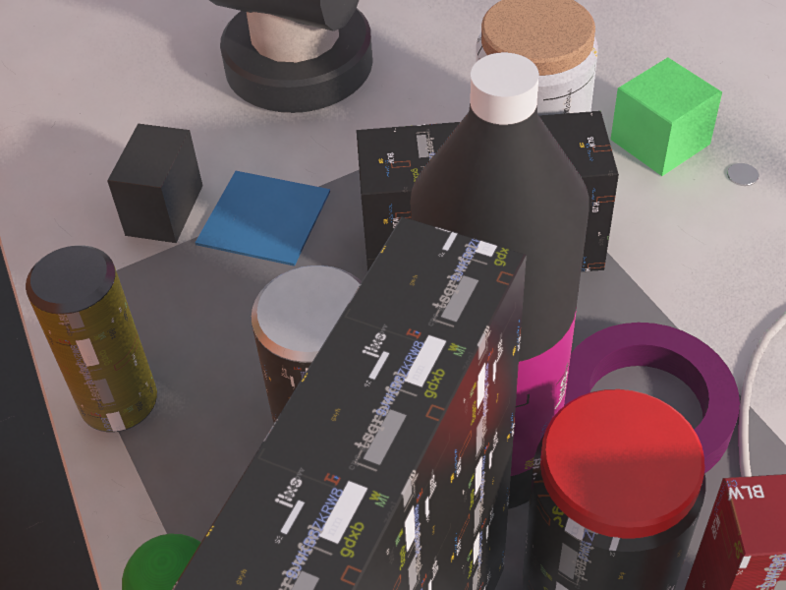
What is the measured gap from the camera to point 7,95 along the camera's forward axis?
3.271ft

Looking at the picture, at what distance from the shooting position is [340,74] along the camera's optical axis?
94.8 centimetres

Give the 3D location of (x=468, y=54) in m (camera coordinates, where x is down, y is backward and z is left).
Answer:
(-0.210, -1.007, -0.066)

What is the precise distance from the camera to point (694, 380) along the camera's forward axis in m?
0.76

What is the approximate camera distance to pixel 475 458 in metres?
0.51

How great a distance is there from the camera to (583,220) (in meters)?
0.56

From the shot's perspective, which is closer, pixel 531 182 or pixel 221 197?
pixel 531 182

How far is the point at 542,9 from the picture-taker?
2.719ft

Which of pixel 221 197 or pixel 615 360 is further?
pixel 221 197

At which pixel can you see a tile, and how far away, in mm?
(263,217), 886 mm

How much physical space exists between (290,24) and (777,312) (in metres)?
0.44

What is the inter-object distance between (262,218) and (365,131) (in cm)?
12.8

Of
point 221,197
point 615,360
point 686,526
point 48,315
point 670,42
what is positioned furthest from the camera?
point 670,42

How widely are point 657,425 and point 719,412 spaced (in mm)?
163

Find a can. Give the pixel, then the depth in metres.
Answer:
(92, 336), 0.689 metres

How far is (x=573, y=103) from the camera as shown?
2.714ft

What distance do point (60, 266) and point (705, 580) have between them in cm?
40.3

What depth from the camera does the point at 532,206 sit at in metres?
0.53

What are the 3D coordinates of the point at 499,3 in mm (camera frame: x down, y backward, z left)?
(-211, -835, -77)
